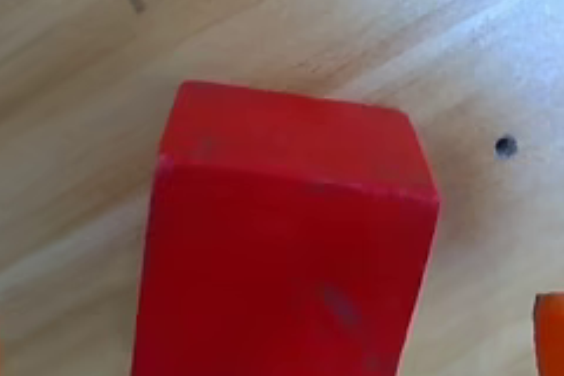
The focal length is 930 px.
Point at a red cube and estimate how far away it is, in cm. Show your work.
Pixel: (280, 252)
Endpoints: (147, 236), (425, 272)
Size in the image = √((425 - 147)² + (272 - 236)²) = 280 px
True size ≈ 3.9 cm
Depth = focal length · true size / size in the image = 930 · 3.9 / 280 = 13.0 cm
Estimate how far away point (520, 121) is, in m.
0.161
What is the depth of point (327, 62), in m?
0.158
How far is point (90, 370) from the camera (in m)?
0.190
